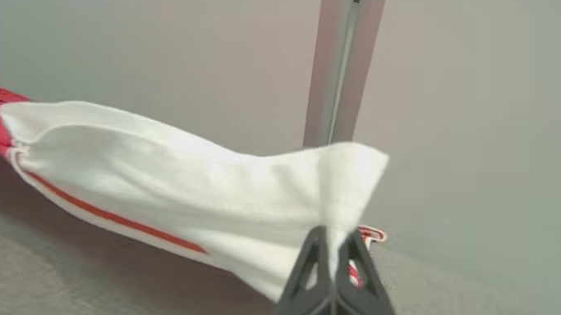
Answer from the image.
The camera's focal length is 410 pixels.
Camera distance of the surface at (6, 201) (cm)? Use a full sentence.
Measured from the camera, the surface at (6, 201) is 27.6 centimeters away.
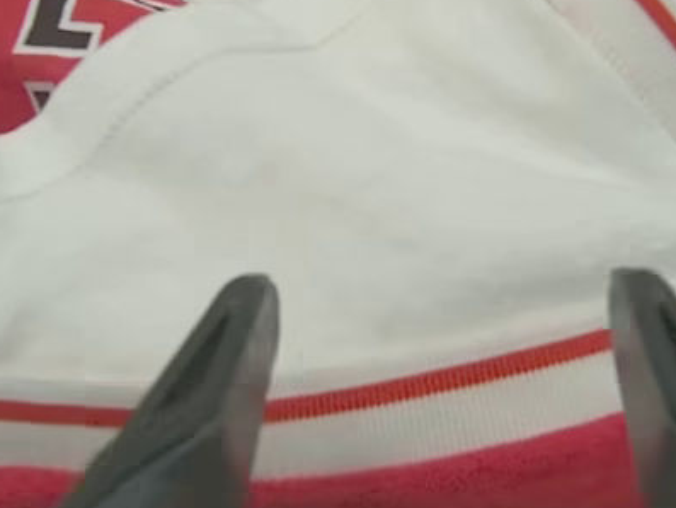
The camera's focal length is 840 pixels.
Camera distance of the surface at (108, 360) (cm)? Use a full sentence.
Measured from the camera, the surface at (108, 360) is 14.3 centimeters away.
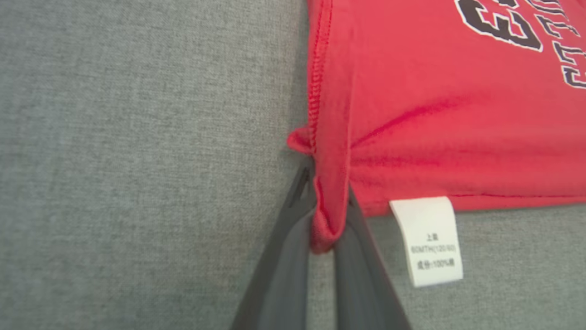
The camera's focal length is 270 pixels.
Camera distance of the surface at (8, 195) (cm)? Use a full sentence.
Measured from the camera, the surface at (8, 195) is 9.6 centimeters away.
